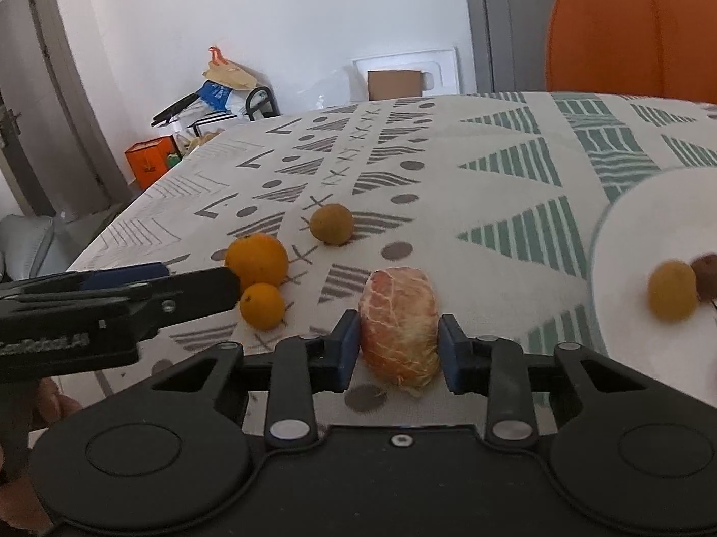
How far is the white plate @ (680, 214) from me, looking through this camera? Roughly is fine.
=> Estimated at 7 inches.
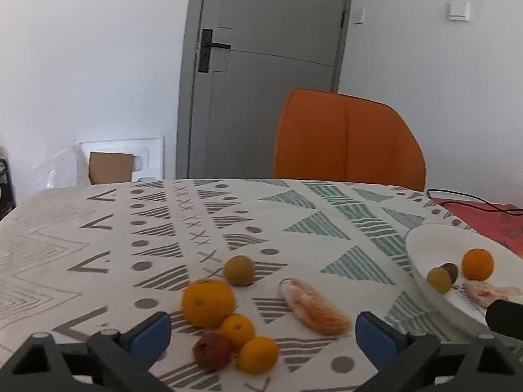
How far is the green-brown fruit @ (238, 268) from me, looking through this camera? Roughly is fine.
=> Estimated at 10 inches.
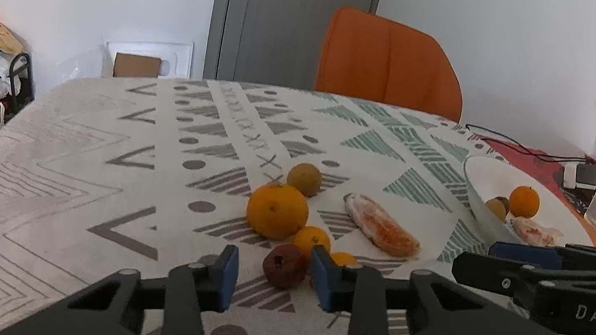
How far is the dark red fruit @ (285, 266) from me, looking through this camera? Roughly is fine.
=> Estimated at 7 inches.
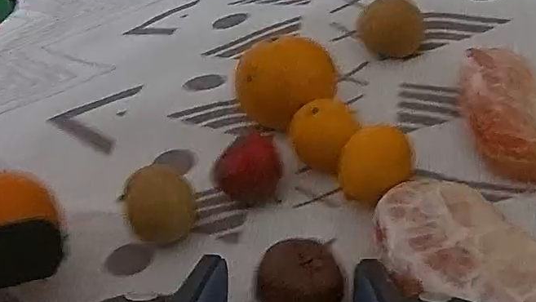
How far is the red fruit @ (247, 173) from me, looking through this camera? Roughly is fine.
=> Estimated at 8 inches.
